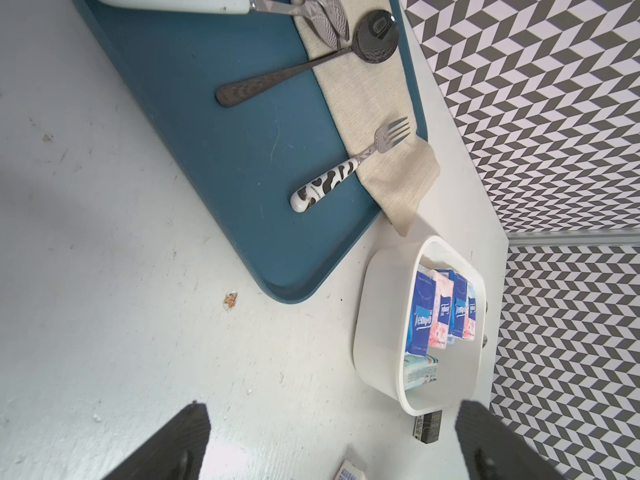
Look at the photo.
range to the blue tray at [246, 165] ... 196 mm
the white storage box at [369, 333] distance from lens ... 267 mm
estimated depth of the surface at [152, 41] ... 153 mm
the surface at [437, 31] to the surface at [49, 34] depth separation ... 279 mm
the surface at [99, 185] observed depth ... 138 mm
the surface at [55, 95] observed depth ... 128 mm
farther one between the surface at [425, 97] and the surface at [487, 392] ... The surface at [487, 392]
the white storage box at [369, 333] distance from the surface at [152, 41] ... 265 mm
